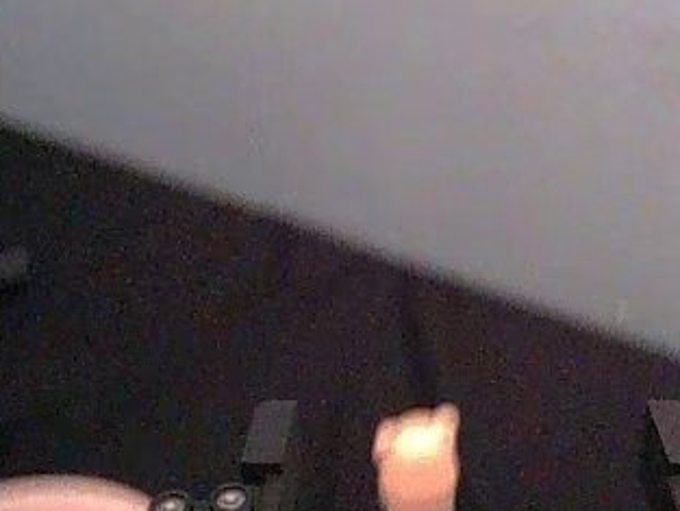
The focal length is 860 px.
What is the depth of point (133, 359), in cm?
47.7
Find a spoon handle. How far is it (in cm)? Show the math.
Position in the image: (416, 496)
Edge pixels: (381, 505), (455, 505)
Apparent size = 455 - 381 = 74 px
Actual size ~ 1.7 cm
Distance = focal length * actual size / apparent size = 860 * 1.7 / 74 = 19.8 cm
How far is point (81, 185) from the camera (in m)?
0.657
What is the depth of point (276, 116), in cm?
59.6
